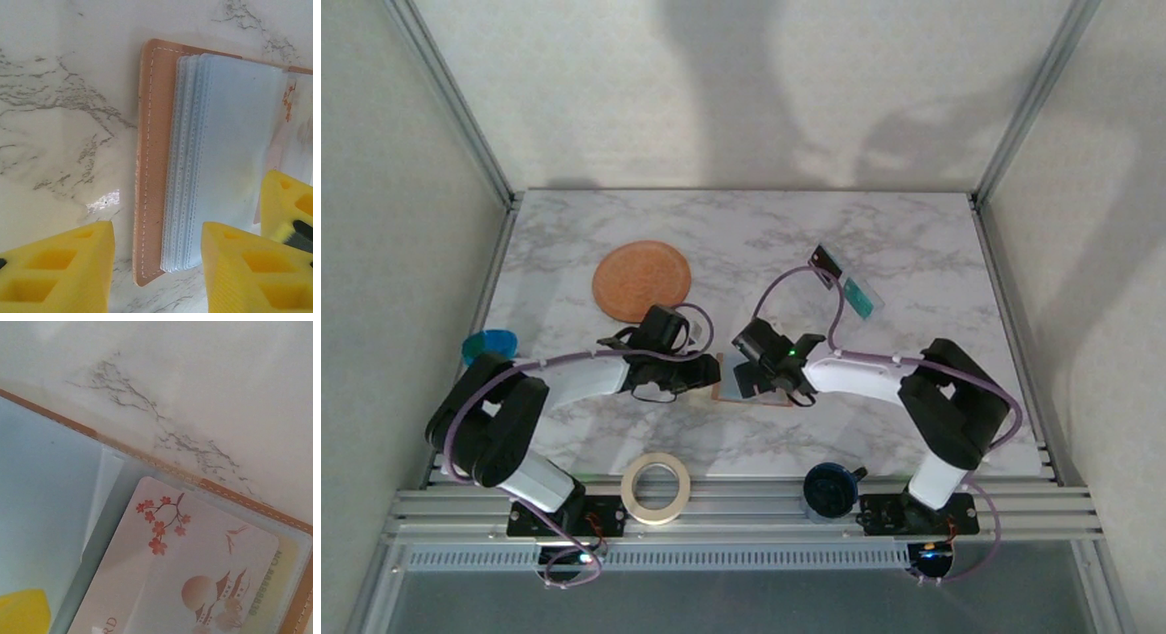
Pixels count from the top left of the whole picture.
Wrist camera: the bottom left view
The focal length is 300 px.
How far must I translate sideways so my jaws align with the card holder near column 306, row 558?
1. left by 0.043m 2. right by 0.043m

2. right by 0.043m

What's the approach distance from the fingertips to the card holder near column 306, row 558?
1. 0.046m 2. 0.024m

2. 0.024m

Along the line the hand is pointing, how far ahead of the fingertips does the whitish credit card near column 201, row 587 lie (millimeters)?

10mm

